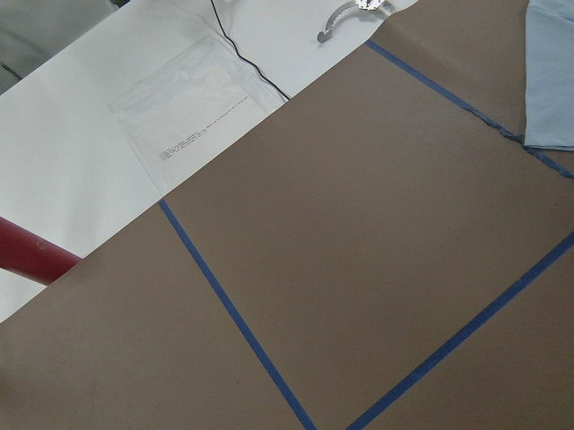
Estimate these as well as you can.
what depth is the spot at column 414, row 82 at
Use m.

0.589

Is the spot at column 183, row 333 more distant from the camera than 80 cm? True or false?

false

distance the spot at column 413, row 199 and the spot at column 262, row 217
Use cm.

19.4

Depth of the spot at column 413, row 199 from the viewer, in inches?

20.2

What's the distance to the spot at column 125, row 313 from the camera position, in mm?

546

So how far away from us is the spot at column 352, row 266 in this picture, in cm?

49.6

